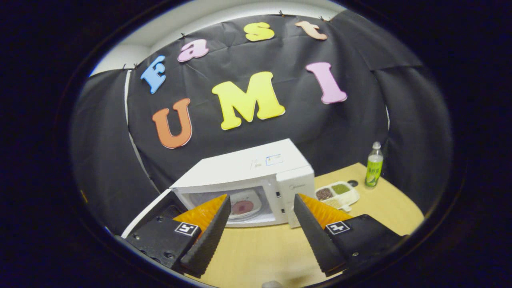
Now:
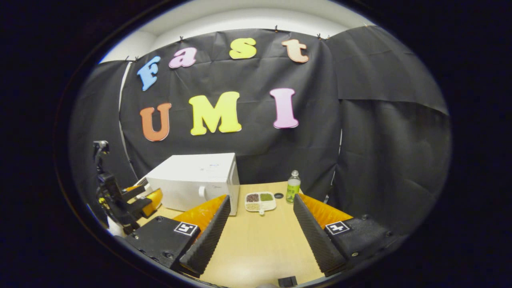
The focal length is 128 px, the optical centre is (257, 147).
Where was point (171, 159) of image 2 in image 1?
[201, 163]
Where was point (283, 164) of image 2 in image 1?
[340, 146]
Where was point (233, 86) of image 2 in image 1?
[262, 66]
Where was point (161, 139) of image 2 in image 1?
[184, 143]
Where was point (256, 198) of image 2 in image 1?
[329, 193]
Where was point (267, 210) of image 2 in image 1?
[351, 203]
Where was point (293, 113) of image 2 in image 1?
[338, 85]
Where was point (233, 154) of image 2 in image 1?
[288, 140]
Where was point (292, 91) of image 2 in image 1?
[327, 64]
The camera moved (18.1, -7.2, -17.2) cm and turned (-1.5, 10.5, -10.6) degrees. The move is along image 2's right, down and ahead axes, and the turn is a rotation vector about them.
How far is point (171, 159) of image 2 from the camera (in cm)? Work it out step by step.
In image 1: (201, 163)
Lens distortion: too large to triangulate
Depth by eye ≈ 65.7 cm
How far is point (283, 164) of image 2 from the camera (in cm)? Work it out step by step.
In image 1: (340, 146)
Lens distortion: too large to triangulate
Depth by eye ≈ 89.2 cm
